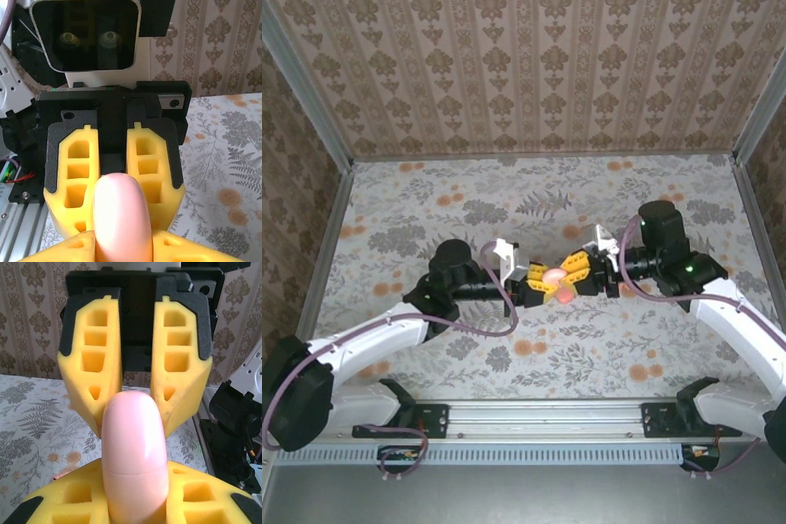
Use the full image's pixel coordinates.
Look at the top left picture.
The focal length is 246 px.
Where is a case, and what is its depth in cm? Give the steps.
Pixel: (121, 238)
Endpoints: (96, 238), (152, 235)
Span in pixels = sqrt((152 - 96)^2 + (238 - 235)^2) = 56 px
True span: about 1.9 cm
Depth = focal length * true span / span in pixels = 246 * 1.9 / 56 = 8.3 cm
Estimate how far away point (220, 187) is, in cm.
44.4
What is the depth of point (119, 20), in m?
0.100
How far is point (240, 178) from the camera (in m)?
0.456
